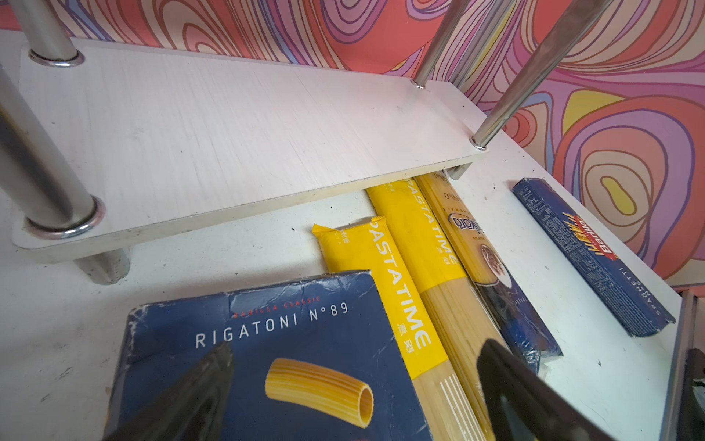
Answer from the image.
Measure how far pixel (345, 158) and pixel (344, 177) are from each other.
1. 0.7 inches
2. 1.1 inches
2
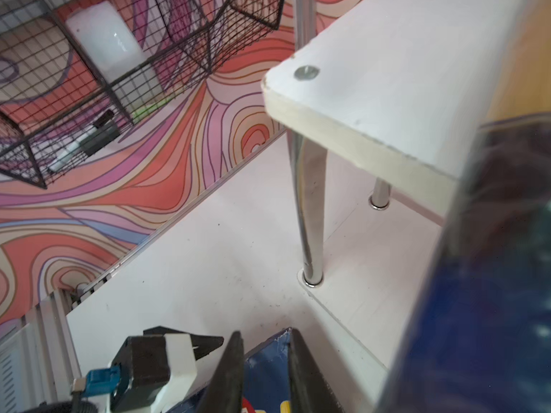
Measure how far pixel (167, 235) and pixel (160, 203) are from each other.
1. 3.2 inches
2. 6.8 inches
1
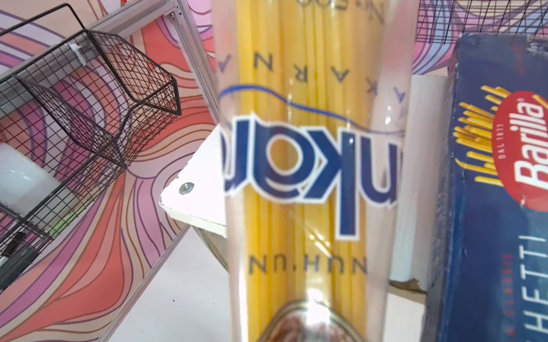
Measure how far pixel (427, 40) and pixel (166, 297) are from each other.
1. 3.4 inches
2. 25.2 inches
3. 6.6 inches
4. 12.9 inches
2
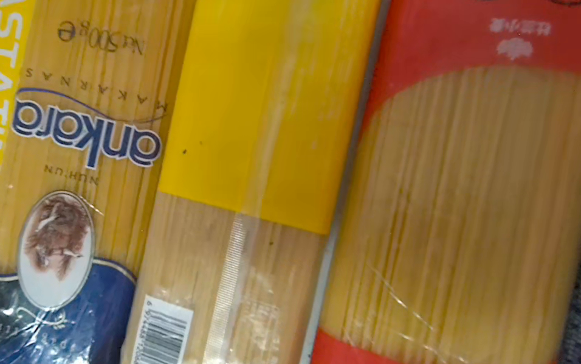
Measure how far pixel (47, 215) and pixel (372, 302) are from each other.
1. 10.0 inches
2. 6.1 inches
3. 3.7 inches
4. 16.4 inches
2
